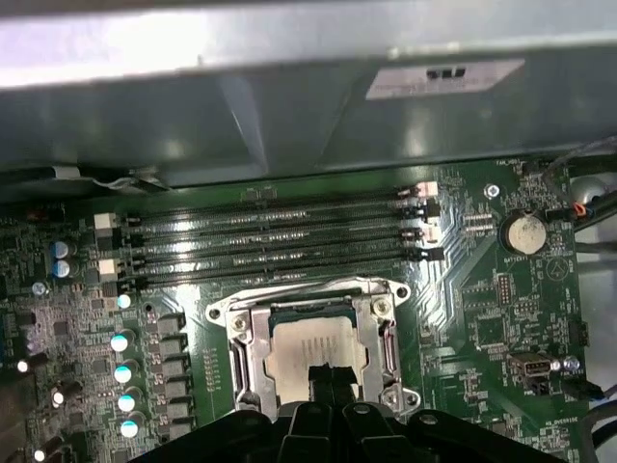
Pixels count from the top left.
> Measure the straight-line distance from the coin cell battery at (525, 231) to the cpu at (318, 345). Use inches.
approx 5 in
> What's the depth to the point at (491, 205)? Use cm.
I'd estimate 20 cm.
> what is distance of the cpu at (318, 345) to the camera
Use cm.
19 cm, roughly.
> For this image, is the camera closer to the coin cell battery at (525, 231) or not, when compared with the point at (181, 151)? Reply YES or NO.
NO.
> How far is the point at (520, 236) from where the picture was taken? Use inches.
8 in or so.
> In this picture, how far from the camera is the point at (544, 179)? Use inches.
Looks like 8 in.
